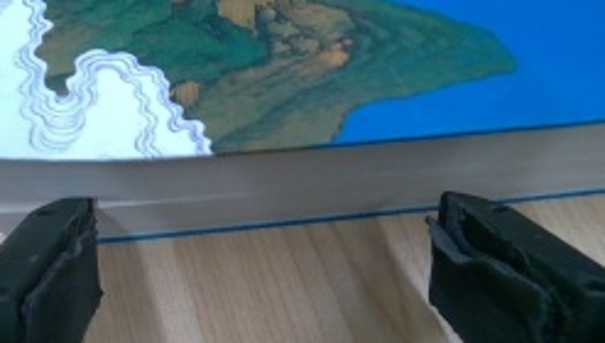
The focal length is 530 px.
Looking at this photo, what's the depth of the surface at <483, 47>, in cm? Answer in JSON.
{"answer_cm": 8.8}
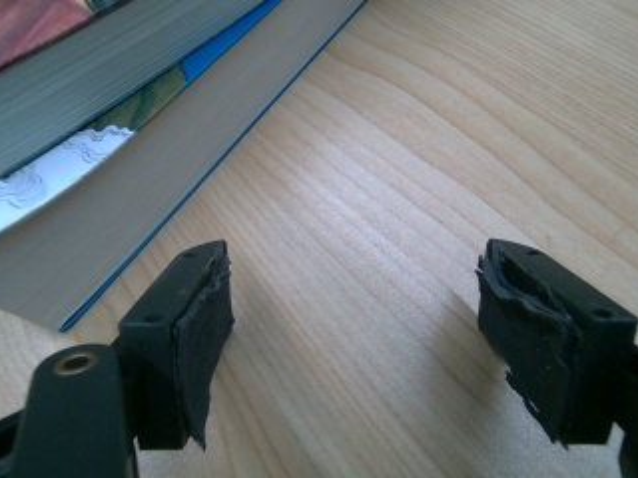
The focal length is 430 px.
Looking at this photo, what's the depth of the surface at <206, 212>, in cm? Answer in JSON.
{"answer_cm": 12.4}
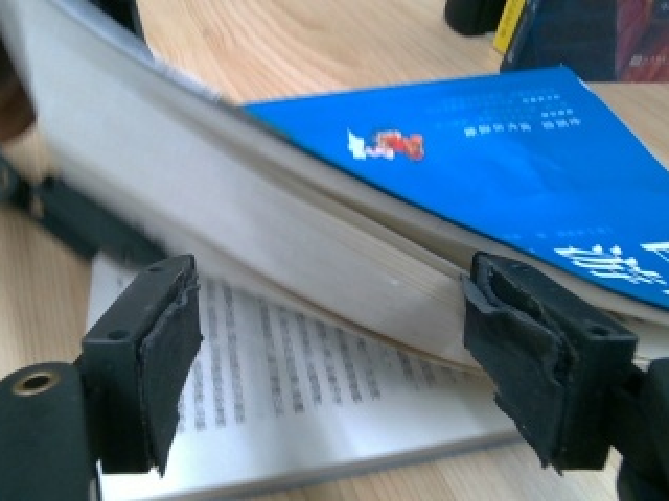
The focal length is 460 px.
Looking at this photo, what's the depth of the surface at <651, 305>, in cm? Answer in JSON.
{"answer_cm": 12.4}
